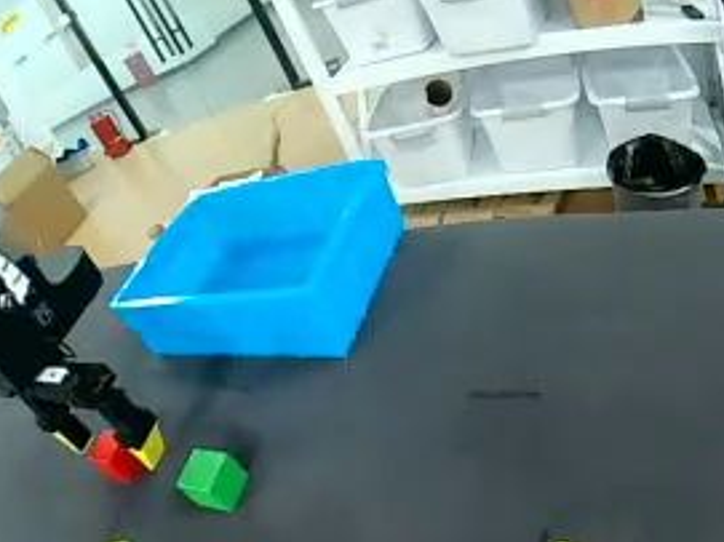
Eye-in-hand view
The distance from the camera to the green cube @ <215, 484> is 32.9 centimetres.
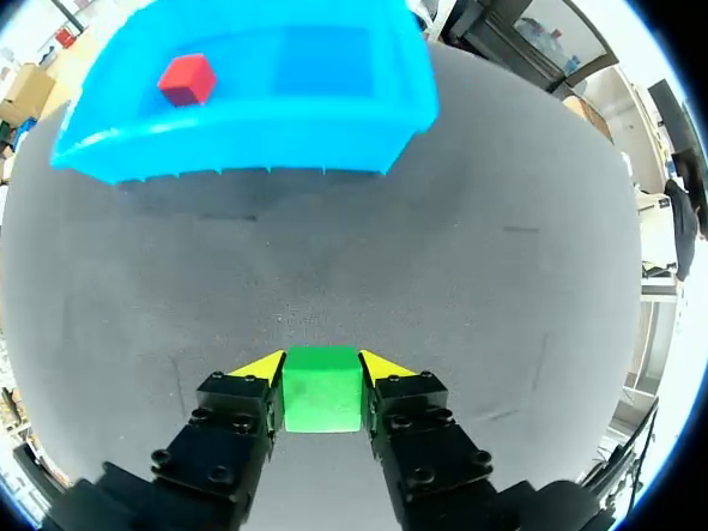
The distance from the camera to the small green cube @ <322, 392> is 9.2 centimetres.
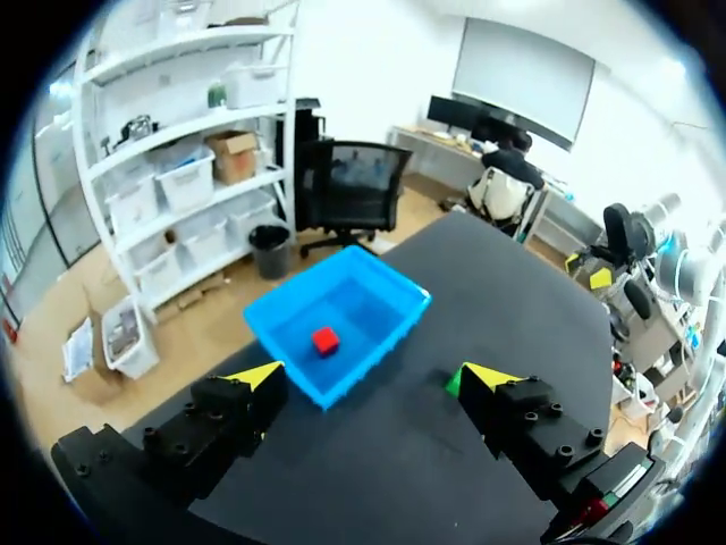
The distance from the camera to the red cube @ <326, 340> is 32.2 centimetres.
